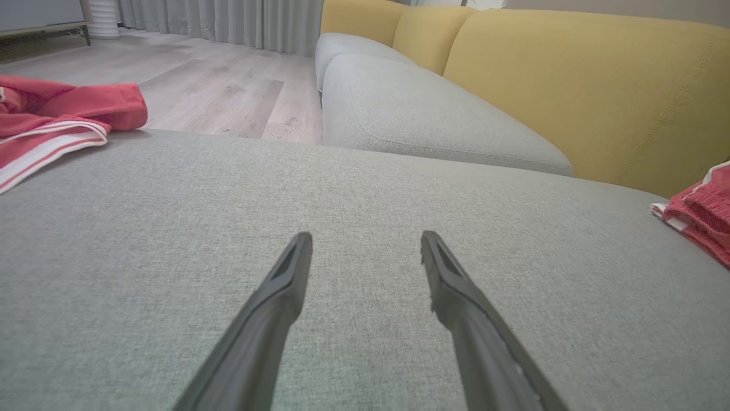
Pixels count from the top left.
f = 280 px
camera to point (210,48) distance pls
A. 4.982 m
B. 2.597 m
B

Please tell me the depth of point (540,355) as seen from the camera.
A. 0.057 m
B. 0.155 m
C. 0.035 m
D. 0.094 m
B

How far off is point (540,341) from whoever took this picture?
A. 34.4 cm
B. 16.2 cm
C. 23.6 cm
B

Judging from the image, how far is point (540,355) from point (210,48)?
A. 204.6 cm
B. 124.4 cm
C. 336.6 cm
C

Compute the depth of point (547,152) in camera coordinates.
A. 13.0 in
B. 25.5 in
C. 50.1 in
B

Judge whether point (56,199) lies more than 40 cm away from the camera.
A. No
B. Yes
A

